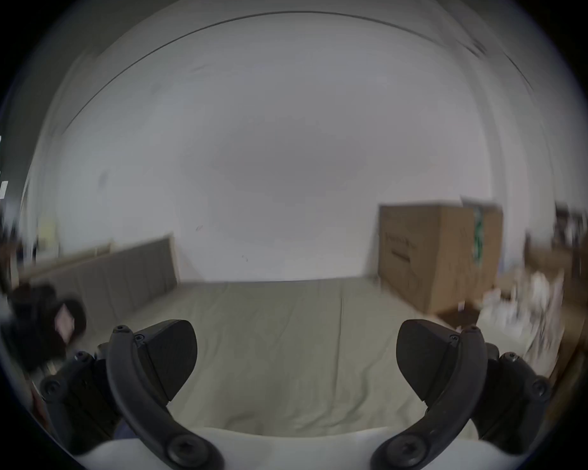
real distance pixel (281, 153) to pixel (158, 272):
112.9 cm
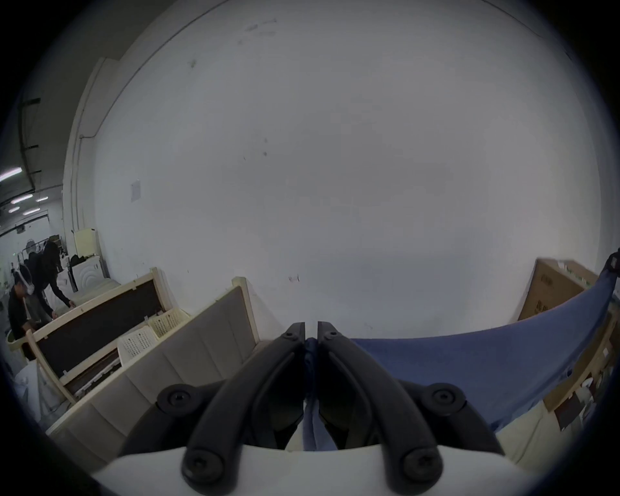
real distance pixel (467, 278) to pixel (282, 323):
88.5 cm
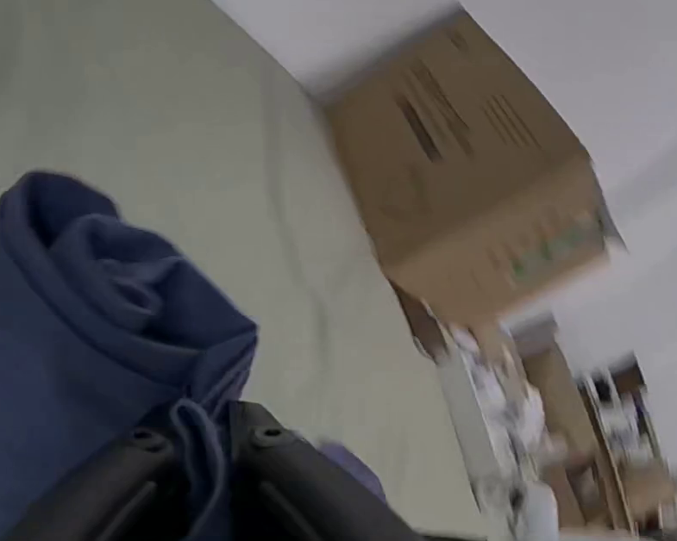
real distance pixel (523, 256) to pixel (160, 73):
89.2 cm
